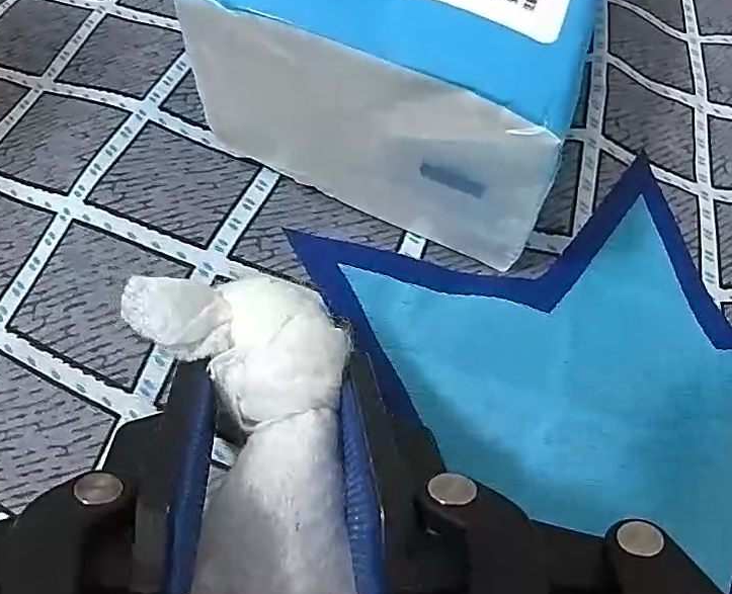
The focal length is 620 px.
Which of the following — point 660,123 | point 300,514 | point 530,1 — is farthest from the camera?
point 660,123

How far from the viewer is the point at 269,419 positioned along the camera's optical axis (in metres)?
0.11

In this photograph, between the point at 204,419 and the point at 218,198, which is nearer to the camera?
the point at 204,419

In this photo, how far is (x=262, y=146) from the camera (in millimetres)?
154

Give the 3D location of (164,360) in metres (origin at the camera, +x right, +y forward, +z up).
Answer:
(-0.045, 0.137, -0.015)

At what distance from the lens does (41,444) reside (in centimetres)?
12.6

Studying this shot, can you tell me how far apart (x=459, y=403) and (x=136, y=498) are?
8.0 centimetres

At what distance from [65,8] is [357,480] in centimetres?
19.5

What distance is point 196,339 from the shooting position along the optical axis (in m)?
0.11

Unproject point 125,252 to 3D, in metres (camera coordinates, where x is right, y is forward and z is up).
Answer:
(-0.060, 0.147, 0.010)

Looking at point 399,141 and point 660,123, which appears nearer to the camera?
point 399,141

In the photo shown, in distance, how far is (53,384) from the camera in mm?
132

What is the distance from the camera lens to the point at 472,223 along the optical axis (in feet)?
0.47

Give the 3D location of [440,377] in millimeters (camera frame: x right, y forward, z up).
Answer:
(17, 141, -19)

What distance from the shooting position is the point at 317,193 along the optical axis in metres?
0.16

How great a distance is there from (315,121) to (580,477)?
3.97 inches

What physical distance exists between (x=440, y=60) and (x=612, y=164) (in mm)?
87

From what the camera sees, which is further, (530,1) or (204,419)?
(530,1)

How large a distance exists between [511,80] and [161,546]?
9.8 centimetres

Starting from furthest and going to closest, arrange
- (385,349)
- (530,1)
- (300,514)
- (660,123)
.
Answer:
1. (660,123)
2. (385,349)
3. (530,1)
4. (300,514)

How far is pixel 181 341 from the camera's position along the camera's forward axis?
0.11 m

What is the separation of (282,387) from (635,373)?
90mm

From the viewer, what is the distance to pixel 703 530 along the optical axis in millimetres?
124
